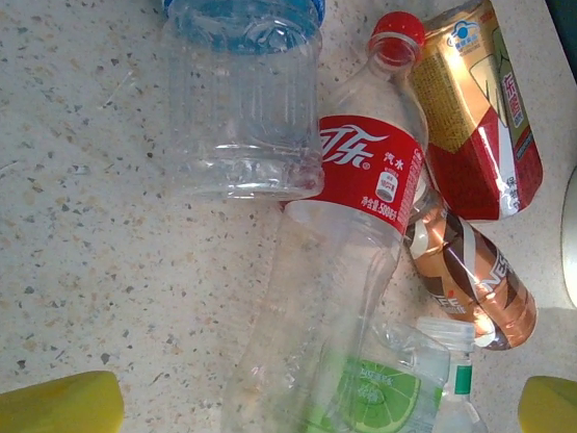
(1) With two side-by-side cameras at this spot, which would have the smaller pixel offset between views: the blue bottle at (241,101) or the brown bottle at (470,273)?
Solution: the brown bottle
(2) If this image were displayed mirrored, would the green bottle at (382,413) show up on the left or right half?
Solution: left
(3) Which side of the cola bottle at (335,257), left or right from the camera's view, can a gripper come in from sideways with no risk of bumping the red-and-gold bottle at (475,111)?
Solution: left
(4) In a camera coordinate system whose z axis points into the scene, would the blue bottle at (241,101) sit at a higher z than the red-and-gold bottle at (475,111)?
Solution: no
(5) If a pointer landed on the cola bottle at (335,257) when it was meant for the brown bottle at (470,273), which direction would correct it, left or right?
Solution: right
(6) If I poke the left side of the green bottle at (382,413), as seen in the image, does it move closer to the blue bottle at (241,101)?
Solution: no
